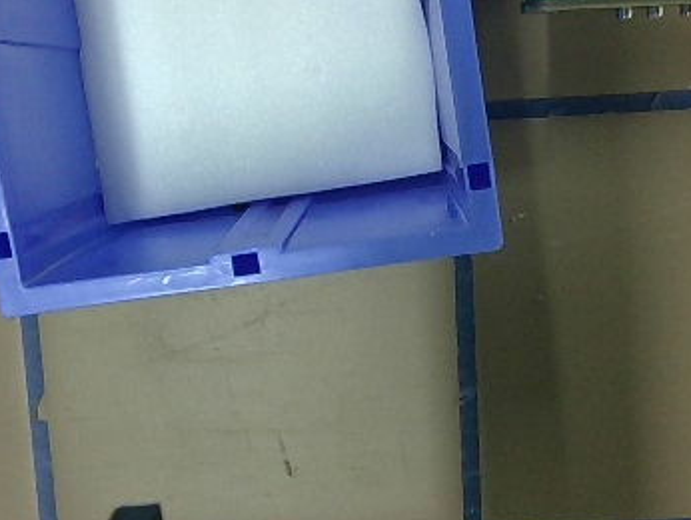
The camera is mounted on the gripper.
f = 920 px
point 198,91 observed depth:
45.7 cm
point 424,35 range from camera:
44.9 cm
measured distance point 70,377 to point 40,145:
17.4 cm
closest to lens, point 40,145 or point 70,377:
point 40,145
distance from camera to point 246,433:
53.7 cm
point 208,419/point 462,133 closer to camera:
point 462,133
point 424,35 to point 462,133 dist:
11.1 cm
